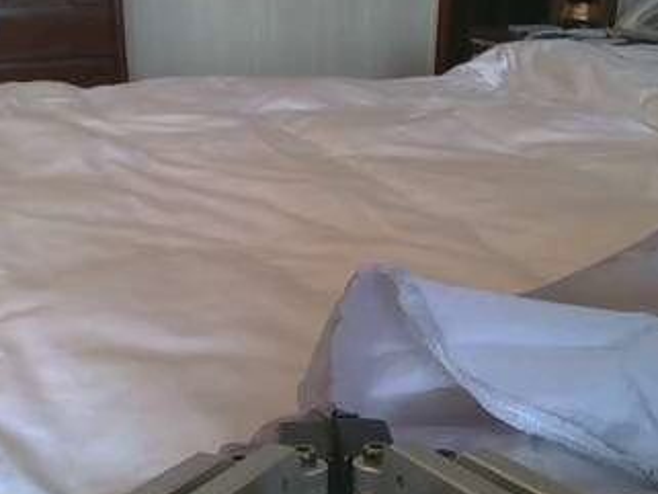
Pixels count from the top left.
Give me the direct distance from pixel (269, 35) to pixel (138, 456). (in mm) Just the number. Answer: 3357
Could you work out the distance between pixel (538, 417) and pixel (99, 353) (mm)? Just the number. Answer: 344
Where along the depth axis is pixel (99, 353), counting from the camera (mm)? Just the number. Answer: 557
